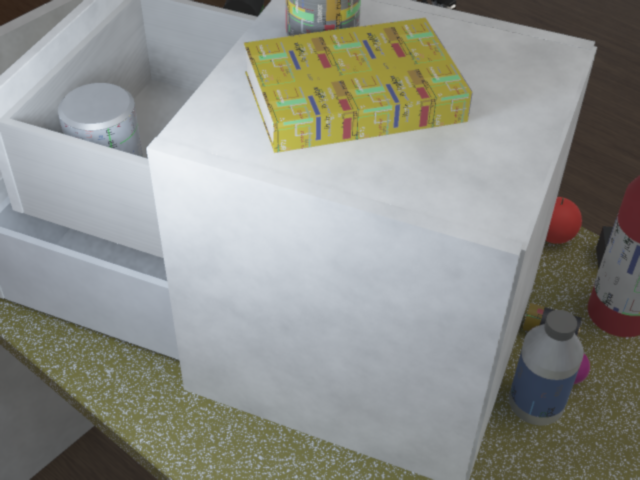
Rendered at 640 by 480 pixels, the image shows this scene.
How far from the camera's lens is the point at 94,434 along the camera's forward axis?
6.249 feet

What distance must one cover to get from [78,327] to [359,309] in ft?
1.38

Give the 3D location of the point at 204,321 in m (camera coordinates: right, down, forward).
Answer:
(-0.115, 0.081, 0.922)

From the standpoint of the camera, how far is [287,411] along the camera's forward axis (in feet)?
3.20

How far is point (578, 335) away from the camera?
3.575ft

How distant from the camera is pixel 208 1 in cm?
307.0

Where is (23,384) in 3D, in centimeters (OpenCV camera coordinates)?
(-53.5, 26.1, 167.4)

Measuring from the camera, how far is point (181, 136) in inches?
31.19

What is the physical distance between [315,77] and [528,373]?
1.269ft

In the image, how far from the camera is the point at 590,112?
8.796 ft

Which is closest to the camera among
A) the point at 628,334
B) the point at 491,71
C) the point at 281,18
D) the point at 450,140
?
the point at 450,140

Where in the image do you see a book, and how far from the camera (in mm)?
(355,84), 793 mm

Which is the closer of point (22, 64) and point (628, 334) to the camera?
point (22, 64)

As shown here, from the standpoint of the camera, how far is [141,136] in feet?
3.43

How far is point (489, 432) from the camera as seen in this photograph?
99.5cm

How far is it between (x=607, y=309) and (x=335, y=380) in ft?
1.19

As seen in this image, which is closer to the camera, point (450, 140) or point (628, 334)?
point (450, 140)

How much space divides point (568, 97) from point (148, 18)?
1.606ft
